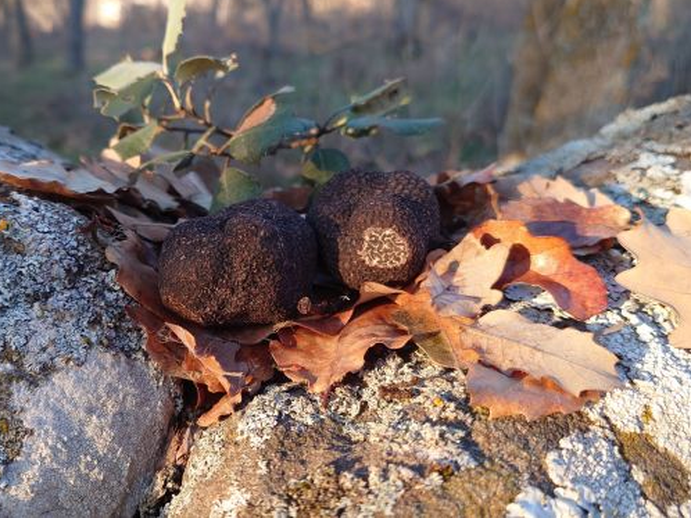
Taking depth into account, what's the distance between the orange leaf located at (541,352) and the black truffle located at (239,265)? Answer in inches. That's roughly 4.3 inches.
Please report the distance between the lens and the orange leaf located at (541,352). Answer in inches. Estimated at 14.0 inches.
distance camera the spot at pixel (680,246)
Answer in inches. That's 15.6 inches.
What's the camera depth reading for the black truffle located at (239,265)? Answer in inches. 14.8 inches.
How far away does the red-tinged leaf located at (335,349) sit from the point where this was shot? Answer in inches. Estimated at 14.7 inches.
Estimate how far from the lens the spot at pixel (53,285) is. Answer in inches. About 15.0 inches from the camera.
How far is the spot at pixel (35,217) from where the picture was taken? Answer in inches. The depth is 15.5 inches.
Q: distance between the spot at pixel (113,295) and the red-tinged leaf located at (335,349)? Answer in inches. Estimated: 3.4 inches.
